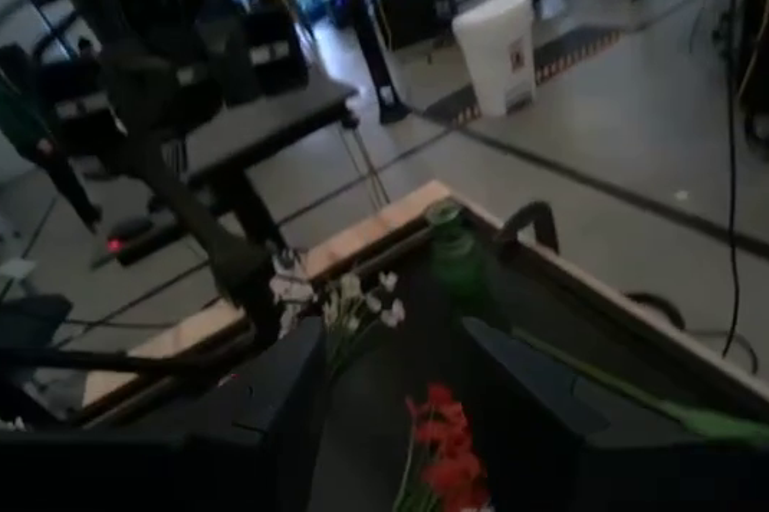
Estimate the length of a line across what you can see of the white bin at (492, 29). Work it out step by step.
Real size ≈ 39.5 cm
Edges: (467, 66), (531, 44)
Size in the image = √((531 − 467)² + (66 − 44)²) = 68 px
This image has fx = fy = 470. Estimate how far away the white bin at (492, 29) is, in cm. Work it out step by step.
Depth = focal length × real size ÷ size in the image = 470 × 39.5 ÷ 68 = 273.0 cm
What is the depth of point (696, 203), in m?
1.80
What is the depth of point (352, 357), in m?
0.65
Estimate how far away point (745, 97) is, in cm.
202.3
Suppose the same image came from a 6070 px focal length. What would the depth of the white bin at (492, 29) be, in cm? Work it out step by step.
Depth = focal length × real size ÷ size in the image = 6070 × 39.5 ÷ 68 = 3526.0 cm
